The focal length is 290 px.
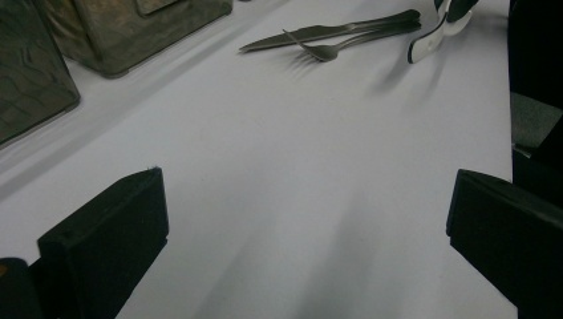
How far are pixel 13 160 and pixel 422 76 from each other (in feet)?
0.978

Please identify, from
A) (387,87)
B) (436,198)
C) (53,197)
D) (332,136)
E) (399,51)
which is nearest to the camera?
(53,197)

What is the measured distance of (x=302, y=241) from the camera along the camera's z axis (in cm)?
14.5

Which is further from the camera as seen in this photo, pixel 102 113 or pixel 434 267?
pixel 102 113

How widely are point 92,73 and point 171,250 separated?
15.0cm

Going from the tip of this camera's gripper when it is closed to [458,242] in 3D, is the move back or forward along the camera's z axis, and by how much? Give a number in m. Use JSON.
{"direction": "back", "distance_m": 0.036}

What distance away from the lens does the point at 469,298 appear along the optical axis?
13.7 centimetres

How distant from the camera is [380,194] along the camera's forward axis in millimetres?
169

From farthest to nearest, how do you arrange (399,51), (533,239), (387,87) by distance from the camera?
(399,51), (387,87), (533,239)

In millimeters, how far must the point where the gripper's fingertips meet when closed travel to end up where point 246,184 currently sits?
57

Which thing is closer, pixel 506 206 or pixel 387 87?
pixel 506 206

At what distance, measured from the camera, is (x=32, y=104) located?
159mm

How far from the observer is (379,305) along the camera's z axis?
13.0cm

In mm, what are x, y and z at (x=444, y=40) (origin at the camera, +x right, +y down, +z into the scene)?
(175, -128, 307)

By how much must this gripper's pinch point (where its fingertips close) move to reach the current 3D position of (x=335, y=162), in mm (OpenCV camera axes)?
(24, -6, 66)

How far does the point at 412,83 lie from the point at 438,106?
1.28 inches

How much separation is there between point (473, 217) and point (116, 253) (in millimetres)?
87

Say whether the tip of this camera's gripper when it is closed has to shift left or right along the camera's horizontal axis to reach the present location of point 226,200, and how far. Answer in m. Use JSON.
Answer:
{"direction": "left", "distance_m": 0.039}

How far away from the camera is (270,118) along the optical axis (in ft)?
0.648

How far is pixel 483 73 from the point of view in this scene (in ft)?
0.897

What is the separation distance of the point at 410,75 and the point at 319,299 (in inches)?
8.38

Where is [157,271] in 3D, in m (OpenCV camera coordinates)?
(-0.055, 0.050, 0.127)

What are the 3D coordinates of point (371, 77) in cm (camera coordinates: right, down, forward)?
(7.6, -7.0, 24.5)

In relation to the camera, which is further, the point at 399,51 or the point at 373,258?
the point at 399,51

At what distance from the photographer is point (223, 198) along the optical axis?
15.4 cm

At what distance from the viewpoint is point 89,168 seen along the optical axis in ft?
0.509

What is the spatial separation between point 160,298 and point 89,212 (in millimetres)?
75
